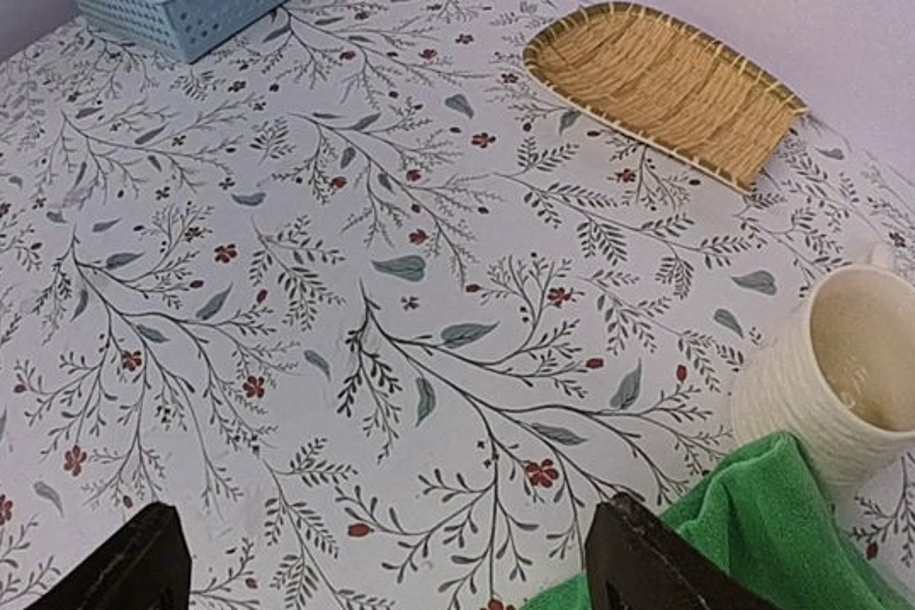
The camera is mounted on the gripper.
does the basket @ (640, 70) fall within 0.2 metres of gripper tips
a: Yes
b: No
b
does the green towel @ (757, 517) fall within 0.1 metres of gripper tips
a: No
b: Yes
a
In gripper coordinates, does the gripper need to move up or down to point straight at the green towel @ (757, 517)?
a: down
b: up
a
